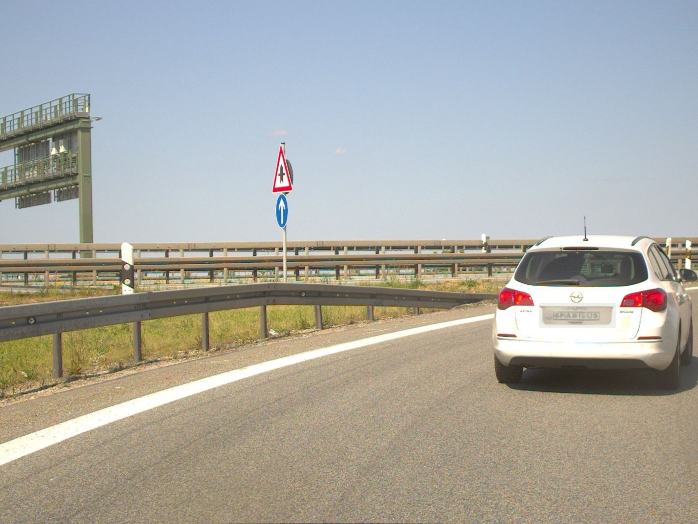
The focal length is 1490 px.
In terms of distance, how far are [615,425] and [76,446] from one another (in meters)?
5.25

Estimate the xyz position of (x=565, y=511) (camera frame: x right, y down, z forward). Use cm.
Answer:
(118, 135, 819)

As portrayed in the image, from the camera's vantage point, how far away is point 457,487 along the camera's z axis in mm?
8736

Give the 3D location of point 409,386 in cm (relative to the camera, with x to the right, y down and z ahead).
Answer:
(57, 116, 1407)

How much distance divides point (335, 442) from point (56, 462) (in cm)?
210

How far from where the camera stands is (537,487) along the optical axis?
885 cm

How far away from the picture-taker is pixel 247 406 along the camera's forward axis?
12.1 metres

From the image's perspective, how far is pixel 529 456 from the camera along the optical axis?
10.1m

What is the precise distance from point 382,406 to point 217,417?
5.51ft

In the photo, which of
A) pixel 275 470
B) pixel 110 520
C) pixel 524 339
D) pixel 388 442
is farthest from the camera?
pixel 524 339

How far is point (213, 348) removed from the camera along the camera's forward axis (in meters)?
17.7

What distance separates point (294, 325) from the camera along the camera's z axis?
70.4ft

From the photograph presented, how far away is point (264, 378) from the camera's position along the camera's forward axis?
46.9ft

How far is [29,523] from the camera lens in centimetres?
738

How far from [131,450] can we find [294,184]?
74.6 feet

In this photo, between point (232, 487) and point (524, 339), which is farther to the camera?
point (524, 339)

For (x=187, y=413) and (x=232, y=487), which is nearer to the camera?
(x=232, y=487)

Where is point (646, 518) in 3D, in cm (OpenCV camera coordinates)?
(162, 138, 816)

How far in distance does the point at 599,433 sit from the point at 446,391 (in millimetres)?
2881

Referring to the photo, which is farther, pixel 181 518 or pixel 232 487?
pixel 232 487

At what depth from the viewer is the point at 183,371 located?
14.6 meters

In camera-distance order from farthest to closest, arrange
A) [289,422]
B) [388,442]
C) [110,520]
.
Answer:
[289,422], [388,442], [110,520]

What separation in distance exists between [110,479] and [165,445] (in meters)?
1.43
